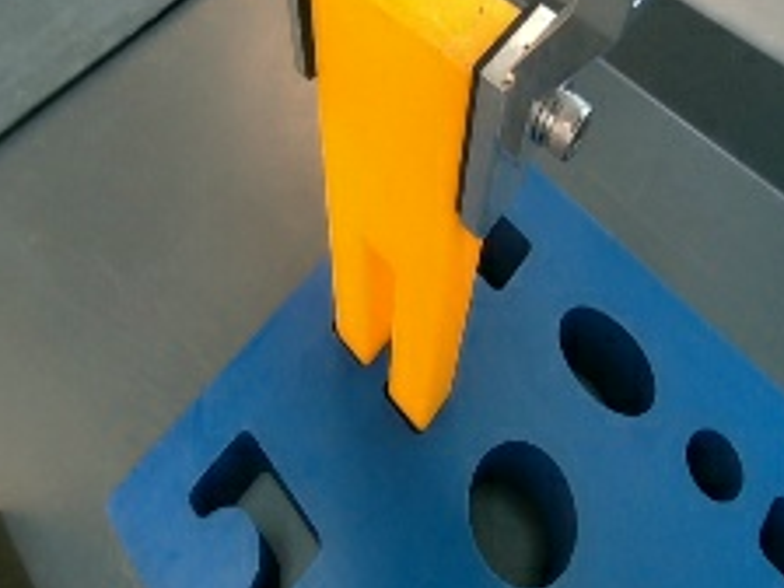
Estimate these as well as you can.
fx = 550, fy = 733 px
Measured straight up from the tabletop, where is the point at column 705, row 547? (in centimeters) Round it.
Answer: 5 cm
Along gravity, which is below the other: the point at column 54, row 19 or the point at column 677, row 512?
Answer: the point at column 54, row 19
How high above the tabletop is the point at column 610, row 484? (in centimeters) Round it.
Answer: 5 cm
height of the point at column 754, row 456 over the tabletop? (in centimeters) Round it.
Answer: 5 cm
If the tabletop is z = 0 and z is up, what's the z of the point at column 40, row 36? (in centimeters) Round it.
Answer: 2 cm
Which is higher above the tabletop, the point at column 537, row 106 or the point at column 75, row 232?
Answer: the point at column 537, row 106
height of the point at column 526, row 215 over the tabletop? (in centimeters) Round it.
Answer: 5 cm
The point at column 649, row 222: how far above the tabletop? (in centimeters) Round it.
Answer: 0 cm
